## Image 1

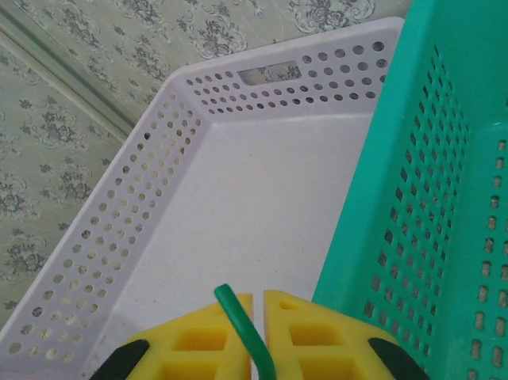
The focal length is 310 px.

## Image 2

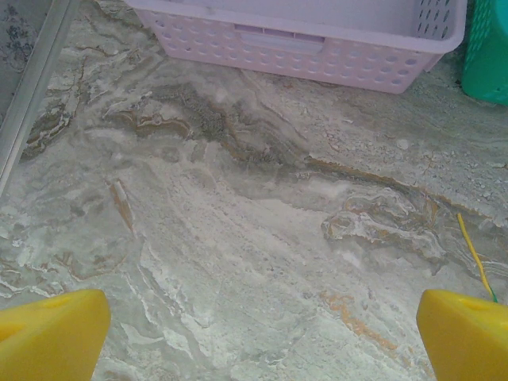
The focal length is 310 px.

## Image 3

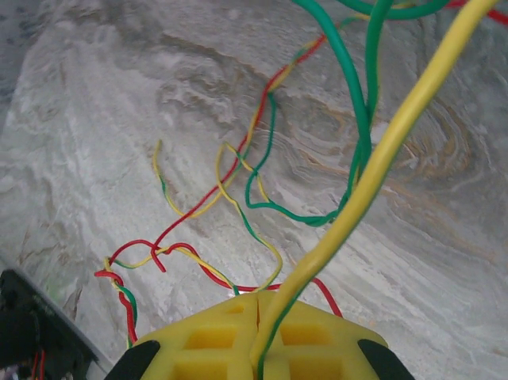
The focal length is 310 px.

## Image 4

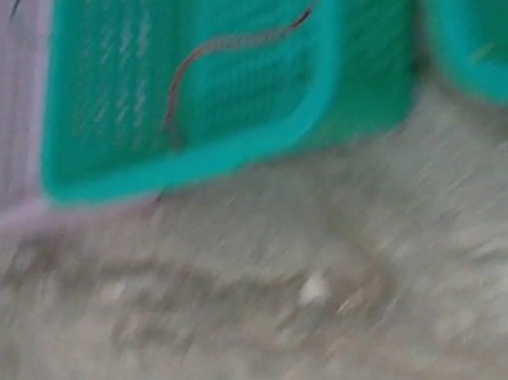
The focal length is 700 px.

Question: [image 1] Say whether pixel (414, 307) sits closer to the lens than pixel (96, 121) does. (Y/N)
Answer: Y

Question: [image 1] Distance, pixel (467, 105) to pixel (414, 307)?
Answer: 14.3 cm

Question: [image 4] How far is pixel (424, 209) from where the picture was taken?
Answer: 36.5 cm

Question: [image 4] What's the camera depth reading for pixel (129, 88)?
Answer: 50.7 cm

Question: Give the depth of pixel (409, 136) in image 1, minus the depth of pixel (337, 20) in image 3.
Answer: -9.1 cm

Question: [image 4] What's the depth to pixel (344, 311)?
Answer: 39.5 cm

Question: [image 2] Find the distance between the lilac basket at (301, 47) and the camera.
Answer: 24.7 cm

